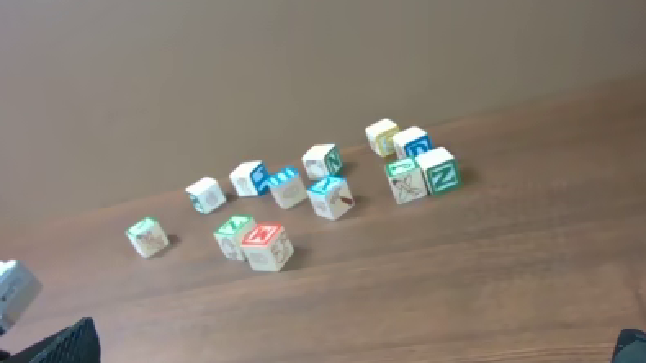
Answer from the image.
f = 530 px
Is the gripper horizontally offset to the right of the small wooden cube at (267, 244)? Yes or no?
Yes.
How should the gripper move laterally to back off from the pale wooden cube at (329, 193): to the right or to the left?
Right.
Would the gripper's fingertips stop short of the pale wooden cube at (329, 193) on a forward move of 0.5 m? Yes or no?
No.
